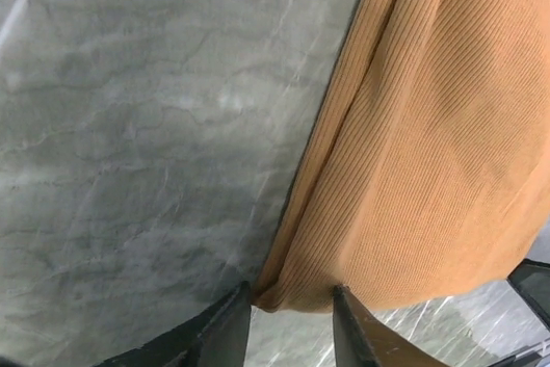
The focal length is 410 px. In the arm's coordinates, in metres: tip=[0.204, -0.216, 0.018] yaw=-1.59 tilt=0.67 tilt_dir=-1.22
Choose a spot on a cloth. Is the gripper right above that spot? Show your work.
Cloth: at (469, 102)
Spot straight below the gripper: (288, 293)
Error right in the image ~ 0.070 m
Error up in the image ~ 0.059 m
Image right, in the arm's axes = (cos(yaw), sin(yaw)) = (cos(-1.59), sin(-1.59)) = (-0.019, -1.000)
Image up, in the arm's axes = (-sin(yaw), cos(yaw)) = (1.000, -0.019)
Move = error right * image right + error up * image up = 0.070 * (-0.019, -1.000) + 0.059 * (1.000, -0.019) = (0.058, -0.071) m
New position = tip + move = (0.204, -0.216) + (0.058, -0.071) = (0.262, -0.287) m
Length of the move = sqrt(0.058**2 + (-0.071)**2) = 0.092 m
Lined up (within 0.02 m)? 0.092 >= 0.02, so no
